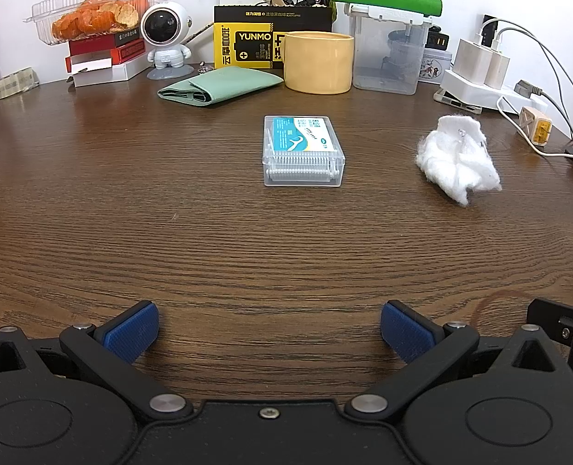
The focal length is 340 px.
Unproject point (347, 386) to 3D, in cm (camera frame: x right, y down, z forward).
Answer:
(2.6, 6.5, 13.3)

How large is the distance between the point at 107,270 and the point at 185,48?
45.8 cm

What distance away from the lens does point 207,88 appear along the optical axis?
1.190 feet

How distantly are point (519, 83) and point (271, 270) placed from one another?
21.20 inches

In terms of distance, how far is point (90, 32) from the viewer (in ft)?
1.36

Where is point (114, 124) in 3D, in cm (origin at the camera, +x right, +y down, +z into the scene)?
(-19.4, -12.2, 34.1)

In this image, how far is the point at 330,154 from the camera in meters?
0.23

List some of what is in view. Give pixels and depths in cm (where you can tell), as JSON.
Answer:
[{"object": "green folded cloth", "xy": [220, 88], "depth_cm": 37.2}, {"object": "yellow cup", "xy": [318, 61], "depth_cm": 39.4}, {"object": "clear plastic container", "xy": [303, 150]}, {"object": "robot figurine", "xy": [166, 37], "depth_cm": 45.4}]

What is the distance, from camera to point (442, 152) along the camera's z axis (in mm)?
258

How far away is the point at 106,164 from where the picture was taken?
10.59 inches

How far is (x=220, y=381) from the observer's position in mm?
133

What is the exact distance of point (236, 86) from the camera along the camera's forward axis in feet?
1.28

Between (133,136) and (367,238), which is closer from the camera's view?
(367,238)

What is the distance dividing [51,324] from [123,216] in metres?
0.09

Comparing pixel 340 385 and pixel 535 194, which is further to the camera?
pixel 535 194

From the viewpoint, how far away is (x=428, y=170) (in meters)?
0.25

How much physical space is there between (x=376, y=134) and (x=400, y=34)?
0.626 ft

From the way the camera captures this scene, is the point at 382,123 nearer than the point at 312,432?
No
